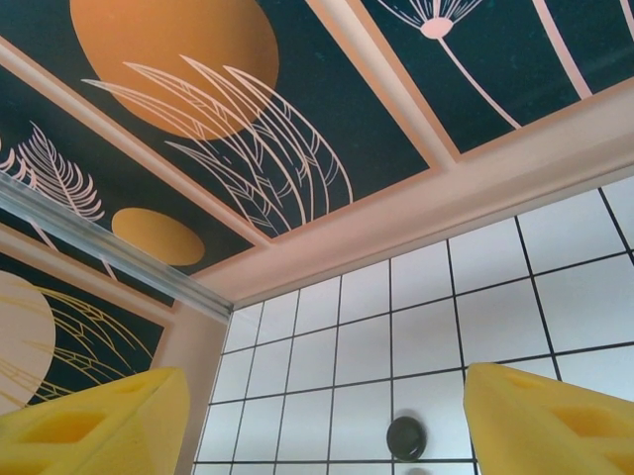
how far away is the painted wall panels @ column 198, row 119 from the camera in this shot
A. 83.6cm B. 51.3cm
B.
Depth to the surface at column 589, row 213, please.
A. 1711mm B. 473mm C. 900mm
B.
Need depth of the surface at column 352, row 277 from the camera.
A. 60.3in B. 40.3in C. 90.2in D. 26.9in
D.
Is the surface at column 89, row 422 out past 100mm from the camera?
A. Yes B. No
B.
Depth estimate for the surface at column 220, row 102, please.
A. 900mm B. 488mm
B.
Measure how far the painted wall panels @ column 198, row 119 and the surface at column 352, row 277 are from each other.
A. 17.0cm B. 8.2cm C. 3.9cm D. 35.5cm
D.
